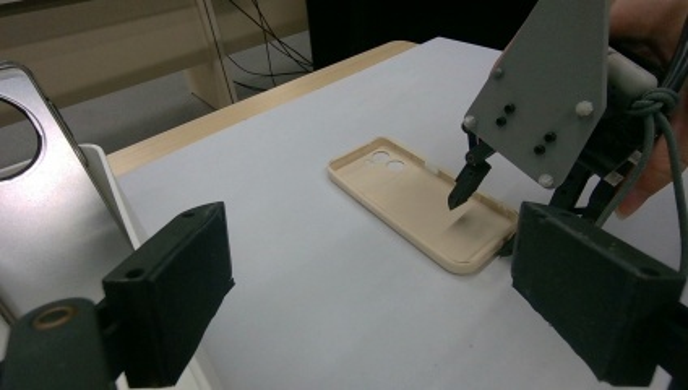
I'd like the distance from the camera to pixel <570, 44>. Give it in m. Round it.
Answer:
~0.15 metres
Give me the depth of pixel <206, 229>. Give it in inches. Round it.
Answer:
~3 inches
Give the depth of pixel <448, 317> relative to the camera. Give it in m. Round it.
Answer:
~0.23 metres
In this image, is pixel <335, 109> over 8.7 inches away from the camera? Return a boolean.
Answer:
true
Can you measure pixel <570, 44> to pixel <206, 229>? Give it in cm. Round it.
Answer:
~16 centimetres
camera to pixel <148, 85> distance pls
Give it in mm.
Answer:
~2292 millimetres
